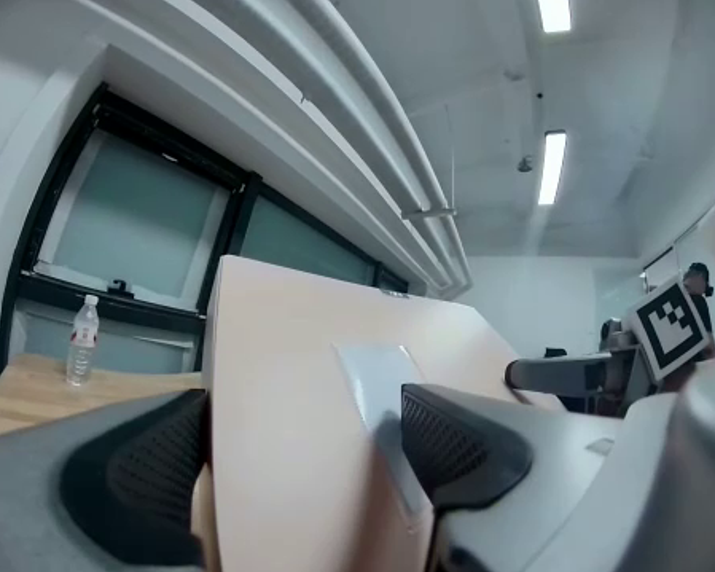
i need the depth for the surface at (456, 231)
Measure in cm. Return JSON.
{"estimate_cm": 223.6}

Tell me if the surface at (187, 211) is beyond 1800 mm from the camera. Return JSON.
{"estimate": false}

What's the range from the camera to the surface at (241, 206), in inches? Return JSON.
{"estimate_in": 46.0}

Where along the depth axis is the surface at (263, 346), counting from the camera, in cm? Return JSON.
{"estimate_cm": 9.2}

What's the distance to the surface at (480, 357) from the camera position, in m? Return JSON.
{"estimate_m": 0.162}

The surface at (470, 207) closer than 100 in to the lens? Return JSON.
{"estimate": false}

